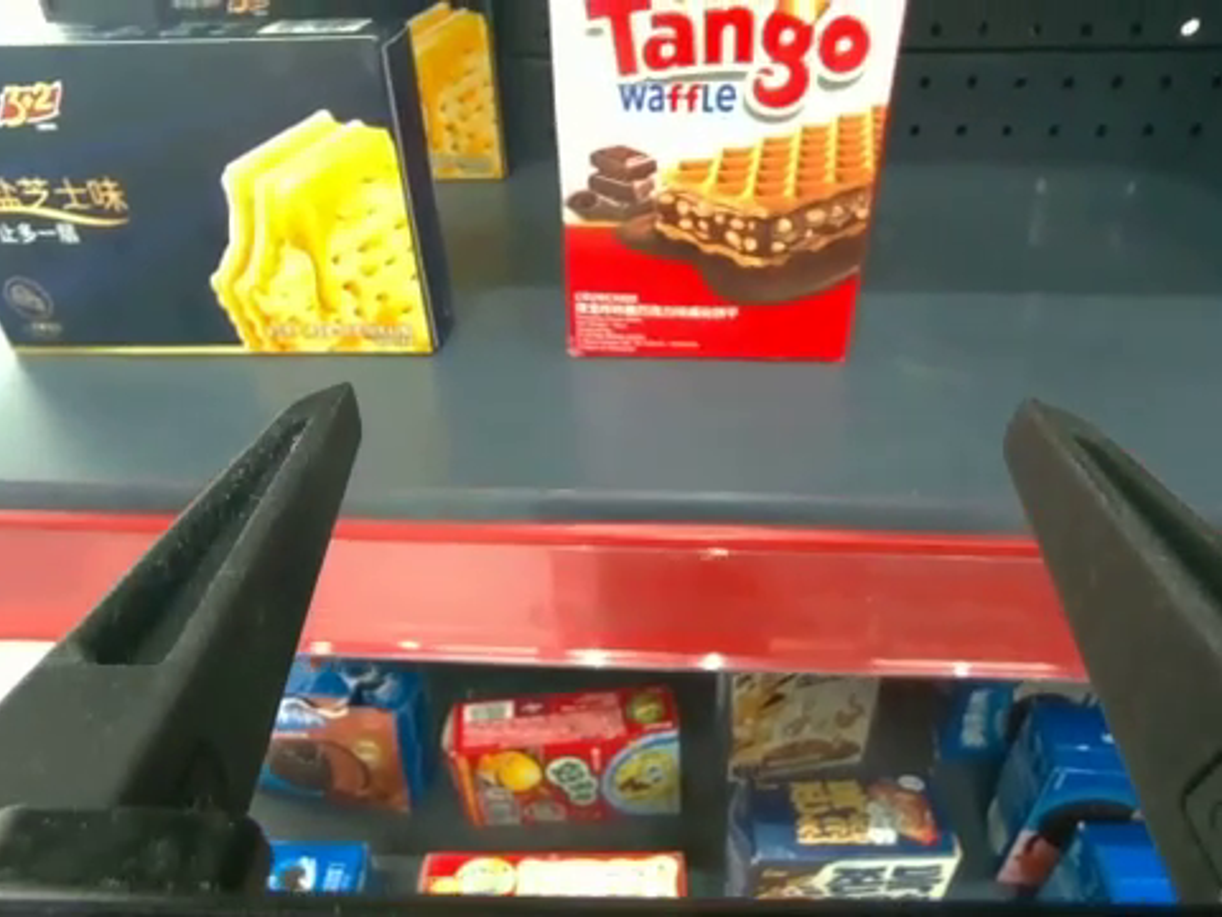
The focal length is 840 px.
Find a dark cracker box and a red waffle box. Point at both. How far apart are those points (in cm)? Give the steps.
Dark cracker box: pixel (184, 189), depth: about 26.6 cm
Red waffle box: pixel (724, 174), depth: about 25.0 cm
Difference across the image: about 17.1 cm
Depth difference = 26.6 - 25.0 = 1.6 cm
Straight-line distance = sqrt(difference across the image^2 + depth difference^2) = sqrt(17.1^2 + 1.6^2) = 17.2 cm
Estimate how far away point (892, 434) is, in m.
0.260
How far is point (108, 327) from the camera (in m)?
0.303
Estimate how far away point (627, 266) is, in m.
0.271
